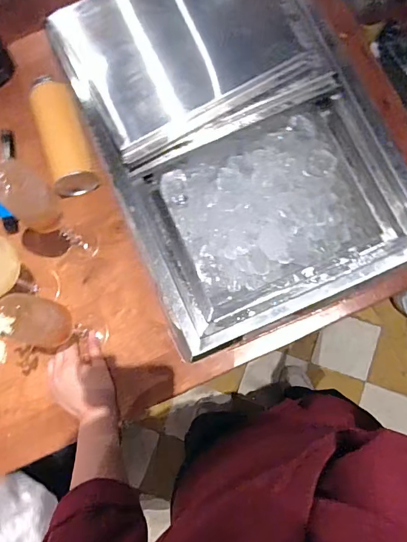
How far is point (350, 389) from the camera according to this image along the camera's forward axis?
1.398 metres

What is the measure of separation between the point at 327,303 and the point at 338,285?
1.22 inches

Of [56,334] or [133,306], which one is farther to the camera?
[133,306]

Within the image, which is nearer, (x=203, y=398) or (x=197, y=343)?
(x=197, y=343)

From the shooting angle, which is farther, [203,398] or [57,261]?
[203,398]

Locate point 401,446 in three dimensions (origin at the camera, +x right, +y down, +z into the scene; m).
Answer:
(0.142, 0.126, 0.287)

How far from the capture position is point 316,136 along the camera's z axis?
76.4 cm

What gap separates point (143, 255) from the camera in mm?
668

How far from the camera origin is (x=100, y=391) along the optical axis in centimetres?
57.3

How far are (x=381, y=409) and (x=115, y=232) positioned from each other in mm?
1199

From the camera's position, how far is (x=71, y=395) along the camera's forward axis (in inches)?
22.28

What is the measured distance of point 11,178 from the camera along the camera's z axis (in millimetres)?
459

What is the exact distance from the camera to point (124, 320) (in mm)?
640

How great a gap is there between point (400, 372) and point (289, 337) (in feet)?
3.329

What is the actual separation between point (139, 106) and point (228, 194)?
0.224 meters

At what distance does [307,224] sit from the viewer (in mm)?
772

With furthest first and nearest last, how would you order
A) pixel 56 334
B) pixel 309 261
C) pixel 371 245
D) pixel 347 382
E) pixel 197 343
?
1. pixel 347 382
2. pixel 309 261
3. pixel 371 245
4. pixel 197 343
5. pixel 56 334

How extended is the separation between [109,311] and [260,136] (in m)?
0.425

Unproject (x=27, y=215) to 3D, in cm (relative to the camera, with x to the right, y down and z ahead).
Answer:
(-20.1, -6.2, 48.3)

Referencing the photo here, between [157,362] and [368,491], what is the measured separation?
409mm

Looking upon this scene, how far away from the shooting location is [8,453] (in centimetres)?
59.9

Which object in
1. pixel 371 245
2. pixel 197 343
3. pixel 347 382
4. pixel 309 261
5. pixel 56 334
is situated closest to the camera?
pixel 56 334

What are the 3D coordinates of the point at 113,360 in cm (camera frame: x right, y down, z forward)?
(-13.7, 13.8, 62.4)
